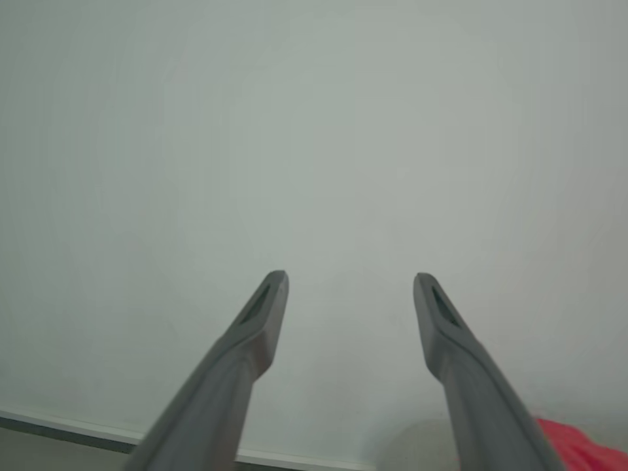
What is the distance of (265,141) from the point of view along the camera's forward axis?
1.737ft

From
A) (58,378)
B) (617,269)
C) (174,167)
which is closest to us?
(617,269)

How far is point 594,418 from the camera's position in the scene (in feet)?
1.55

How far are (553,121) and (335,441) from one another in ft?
2.29

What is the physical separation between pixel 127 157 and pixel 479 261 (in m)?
0.62

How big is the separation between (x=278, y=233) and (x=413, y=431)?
46.7 centimetres

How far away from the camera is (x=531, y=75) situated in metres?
0.40

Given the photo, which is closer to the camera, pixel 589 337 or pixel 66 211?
pixel 589 337

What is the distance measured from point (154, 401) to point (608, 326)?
919 millimetres

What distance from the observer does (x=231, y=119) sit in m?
0.54

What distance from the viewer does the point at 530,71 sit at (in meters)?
0.40

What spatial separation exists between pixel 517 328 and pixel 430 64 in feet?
1.41

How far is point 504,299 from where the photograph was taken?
0.48 metres

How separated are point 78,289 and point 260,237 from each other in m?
0.44

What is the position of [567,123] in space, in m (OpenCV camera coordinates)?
(0.343, -0.155, 0.399)

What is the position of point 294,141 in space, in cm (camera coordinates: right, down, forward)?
(-3.0, -14.5, 51.7)

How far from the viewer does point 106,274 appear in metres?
0.68

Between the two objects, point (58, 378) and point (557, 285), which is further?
point (58, 378)

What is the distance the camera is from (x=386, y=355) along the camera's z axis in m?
0.56

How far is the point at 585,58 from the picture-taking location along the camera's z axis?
1.237ft

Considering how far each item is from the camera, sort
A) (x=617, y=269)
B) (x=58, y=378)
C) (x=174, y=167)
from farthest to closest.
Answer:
1. (x=58, y=378)
2. (x=174, y=167)
3. (x=617, y=269)

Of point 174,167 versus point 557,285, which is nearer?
point 557,285

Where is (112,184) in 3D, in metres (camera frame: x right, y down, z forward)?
(-0.364, -0.090, 0.627)
